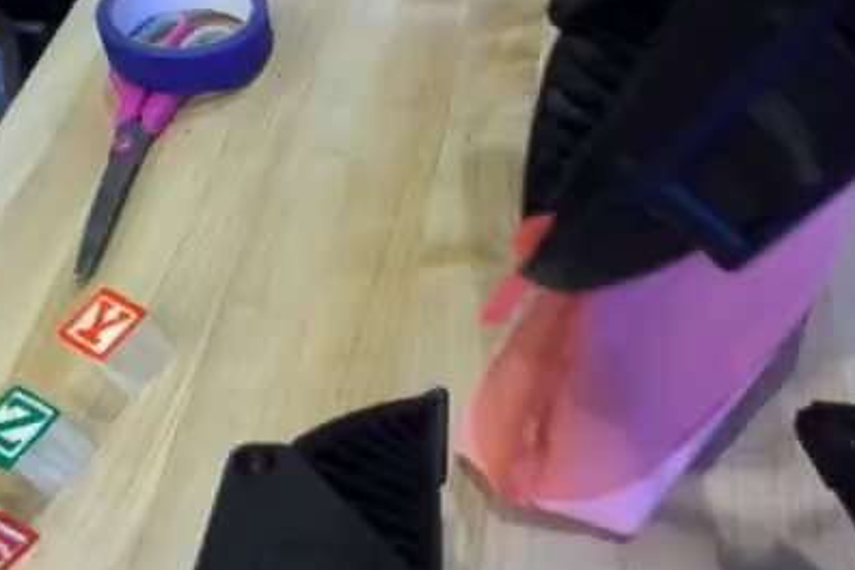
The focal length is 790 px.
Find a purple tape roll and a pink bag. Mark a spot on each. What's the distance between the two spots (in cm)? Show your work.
Purple tape roll: at (216, 65), depth ≈ 44.2 cm
Pink bag: at (586, 443), depth ≈ 26.7 cm
Gap in the image plane ≈ 26.1 cm
Depth gap = 44.2 - 26.7 = 17.5 cm
Total distance = sqrt(gap in the image plane^2 + depth gap^2) = sqrt(26.1^2 + 17.5^2) = 31.4 cm
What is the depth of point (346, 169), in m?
0.415
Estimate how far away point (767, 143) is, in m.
0.148
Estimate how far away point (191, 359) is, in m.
0.359
